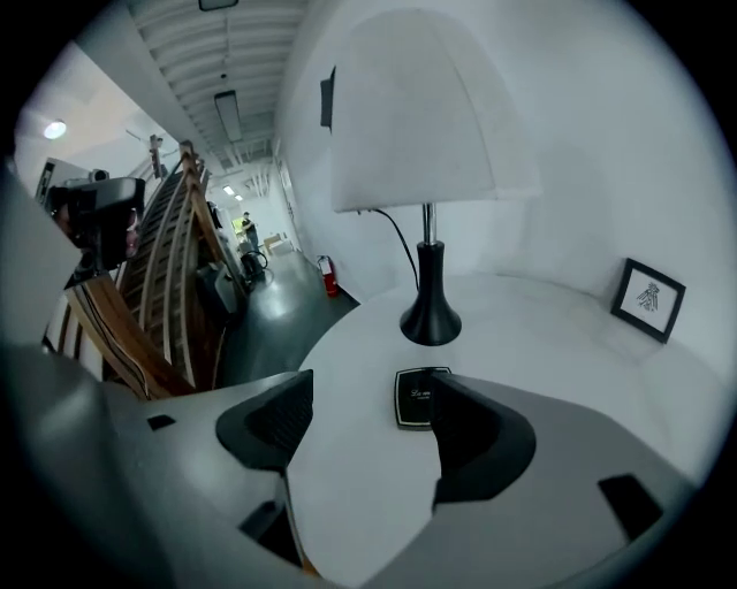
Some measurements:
### Looking at this photo, what's the depth of the black square makeup compact seen at (423, 397)? (in mm) Return JSON.
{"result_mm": 175}

### Ranking pixel (523, 247) and pixel (412, 318) by distance from the camera, which comes out farther? Return JSON.
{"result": "pixel (523, 247)"}

### Depth reading at pixel (295, 391)? (in mm) Return JSON.
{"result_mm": 72}

### Can you measure pixel (435, 275) to the black square makeup compact seen at (423, 397)? (in mm) Return JSON.
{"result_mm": 151}

### How much farther into the scene does pixel (374, 291) lie than pixel (435, 275)? (in mm) Return JSON.
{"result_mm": 980}

### Tell me how far it is between pixel (295, 391) and pixel (412, 318). (in mm) Return JSON.
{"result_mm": 214}

### From the camera's viewpoint, is pixel (326, 314) closer in than pixel (318, 356)? Return JSON.
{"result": false}

### Distance, pixel (318, 356) to pixel (326, 314)? (in mm) Return JSON.
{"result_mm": 1453}

